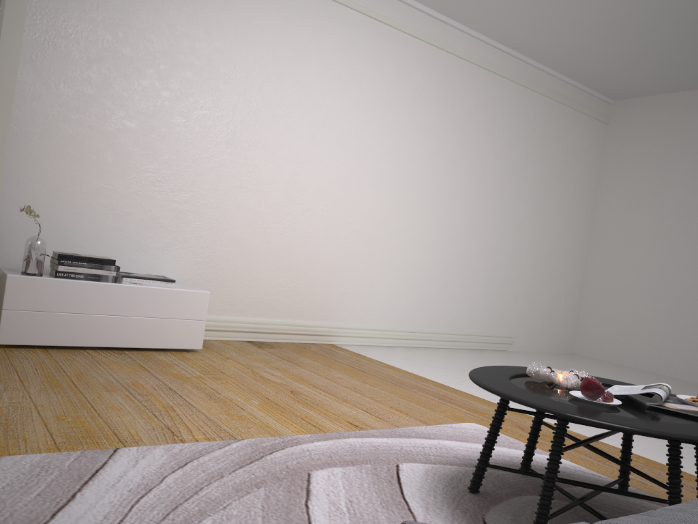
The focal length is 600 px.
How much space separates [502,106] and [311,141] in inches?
94.8

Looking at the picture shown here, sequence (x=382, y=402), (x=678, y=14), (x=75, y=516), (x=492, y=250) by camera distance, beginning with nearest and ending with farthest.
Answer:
(x=75, y=516) → (x=382, y=402) → (x=678, y=14) → (x=492, y=250)

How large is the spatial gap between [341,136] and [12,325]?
2927 mm

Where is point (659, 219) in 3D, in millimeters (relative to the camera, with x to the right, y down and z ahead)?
(3295, -498, 6949)

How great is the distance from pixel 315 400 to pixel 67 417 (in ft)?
4.14

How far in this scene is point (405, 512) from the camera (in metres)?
1.94

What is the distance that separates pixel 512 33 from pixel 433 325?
9.85ft

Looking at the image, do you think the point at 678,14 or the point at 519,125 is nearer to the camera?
the point at 678,14

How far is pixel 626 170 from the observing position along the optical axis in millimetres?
7341

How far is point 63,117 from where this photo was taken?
13.0ft

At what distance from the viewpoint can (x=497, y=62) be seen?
6329mm

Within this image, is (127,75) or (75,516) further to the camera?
(127,75)

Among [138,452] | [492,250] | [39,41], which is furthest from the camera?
[492,250]

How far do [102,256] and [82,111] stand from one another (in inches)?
39.1

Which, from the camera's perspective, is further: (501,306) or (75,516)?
(501,306)

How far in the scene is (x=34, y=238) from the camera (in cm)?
350

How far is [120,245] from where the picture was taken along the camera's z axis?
167 inches

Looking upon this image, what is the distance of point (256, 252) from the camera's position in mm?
4874

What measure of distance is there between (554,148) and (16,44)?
214 inches

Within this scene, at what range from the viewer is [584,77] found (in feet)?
22.6

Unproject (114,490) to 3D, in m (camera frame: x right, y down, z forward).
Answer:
(-0.77, 0.68, 1.79)

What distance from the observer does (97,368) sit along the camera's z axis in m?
3.28

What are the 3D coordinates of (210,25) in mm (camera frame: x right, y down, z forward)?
(-1205, -1759, 4484)
